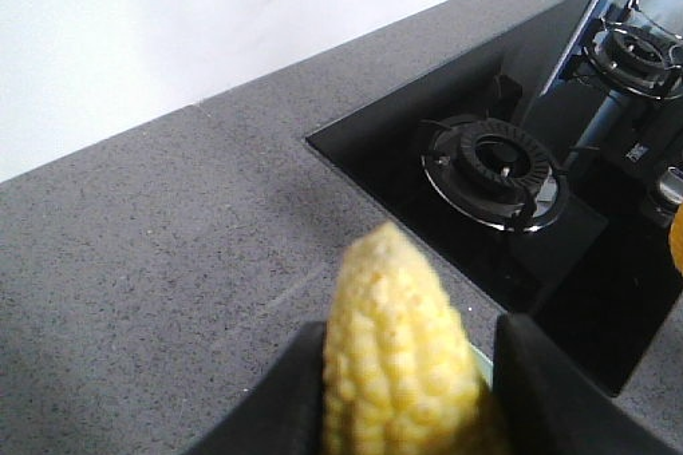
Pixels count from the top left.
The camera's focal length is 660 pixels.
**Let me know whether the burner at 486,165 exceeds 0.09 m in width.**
yes

